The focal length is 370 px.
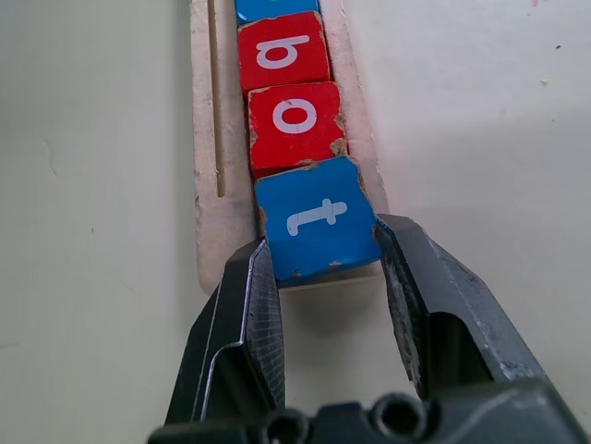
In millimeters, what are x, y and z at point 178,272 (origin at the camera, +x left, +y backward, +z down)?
(35, -114, 16)

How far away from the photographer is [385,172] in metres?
0.126

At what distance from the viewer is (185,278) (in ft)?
0.373

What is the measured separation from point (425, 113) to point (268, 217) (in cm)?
7.8

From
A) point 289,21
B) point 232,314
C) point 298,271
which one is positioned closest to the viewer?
point 232,314

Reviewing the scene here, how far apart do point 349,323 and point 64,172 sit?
0.110 metres

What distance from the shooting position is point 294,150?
0.115m

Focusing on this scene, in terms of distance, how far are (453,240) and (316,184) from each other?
52mm

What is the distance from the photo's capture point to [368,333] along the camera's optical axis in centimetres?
10.9

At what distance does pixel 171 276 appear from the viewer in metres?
0.114

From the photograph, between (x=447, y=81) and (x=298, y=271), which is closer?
(x=298, y=271)

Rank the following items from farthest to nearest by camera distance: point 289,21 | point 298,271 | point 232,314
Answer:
point 289,21, point 298,271, point 232,314

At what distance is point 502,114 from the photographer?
0.452ft

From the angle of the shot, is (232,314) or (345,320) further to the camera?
(345,320)

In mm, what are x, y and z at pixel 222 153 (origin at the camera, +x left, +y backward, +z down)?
(23, -124, -23)

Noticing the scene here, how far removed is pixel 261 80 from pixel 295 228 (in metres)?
0.058

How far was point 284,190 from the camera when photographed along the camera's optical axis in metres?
0.103

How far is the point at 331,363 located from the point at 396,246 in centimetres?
4.5

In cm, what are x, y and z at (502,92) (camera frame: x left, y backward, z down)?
(-8.3, -14.1, -5.1)

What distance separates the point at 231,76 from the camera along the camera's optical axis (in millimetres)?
133

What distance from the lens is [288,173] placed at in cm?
10.4

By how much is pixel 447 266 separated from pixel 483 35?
0.129m

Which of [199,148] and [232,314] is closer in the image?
[232,314]
